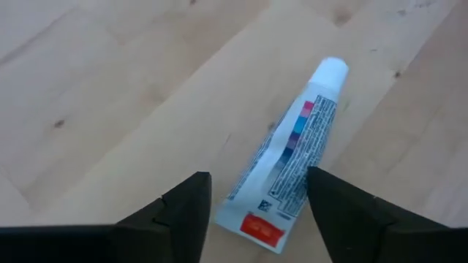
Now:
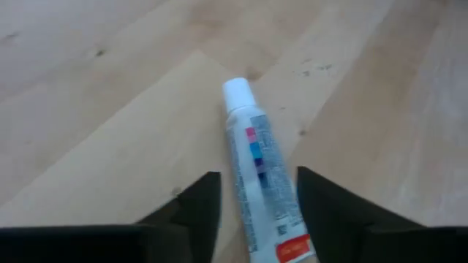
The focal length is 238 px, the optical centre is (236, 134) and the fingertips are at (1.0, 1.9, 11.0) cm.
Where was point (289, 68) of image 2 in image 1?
[383, 8]
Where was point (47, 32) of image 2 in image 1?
out of view
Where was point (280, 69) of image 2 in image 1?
[371, 9]
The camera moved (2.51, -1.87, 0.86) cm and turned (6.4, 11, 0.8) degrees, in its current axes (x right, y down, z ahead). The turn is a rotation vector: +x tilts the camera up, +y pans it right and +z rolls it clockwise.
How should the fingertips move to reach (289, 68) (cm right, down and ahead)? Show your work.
Match in image 1: (383, 8)
Lens distortion: small
With the camera's turn undone = (383, 8) rotated by (-6.4, -11, -0.8) degrees = (319, 48)
Parallax in x = 319 - 289 = 30 px
Pixels from centre = 319 - 236 = 83 px
Depth = (focal length * move right - pixels from centre * move ahead) / parallax = (238 * 2.51 - 83 * 0.86) / 30 = (597.38 - 71.38) / 30 = 526 / 30 = 17.5 cm
Right of the camera = (x - centre x) * depth / focal length = (289 - 236) * 17.5 / 238 = 3.9 cm
Down from the camera = (y - centre y) * depth / focal length = (68 - 134) * 17.5 / 238 = -4.9 cm
Offset = (right, down, depth) - fingertips = (3.9, -4.9, 17.5) - (1.0, 1.9, 11.0) = (2.9, -6.8, 6.5) cm
Is that point where the fingertips would close? no
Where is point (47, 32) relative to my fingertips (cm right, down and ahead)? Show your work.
Match in image 1: out of view, so can't triangulate
Depth ≈ 14.9 cm
Right of the camera ≈ -12.0 cm
Down from the camera ≈ -6.5 cm
Offset = (right, down, depth) - fingertips = (-12.0, -6.5, 14.9) - (1.0, 1.9, 11.0) = (-13.0, -8.4, 3.9) cm
Is that point where the fingertips would close? no
